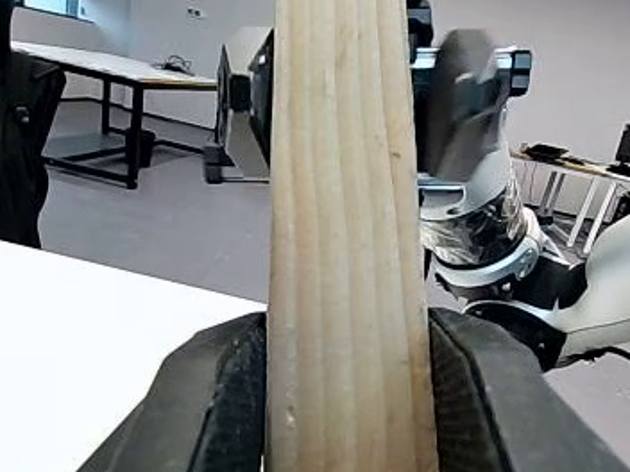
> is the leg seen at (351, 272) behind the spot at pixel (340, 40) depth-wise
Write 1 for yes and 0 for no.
0
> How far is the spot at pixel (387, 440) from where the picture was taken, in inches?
3.2 inches
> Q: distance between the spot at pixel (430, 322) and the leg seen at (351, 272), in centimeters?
1.6 centimeters
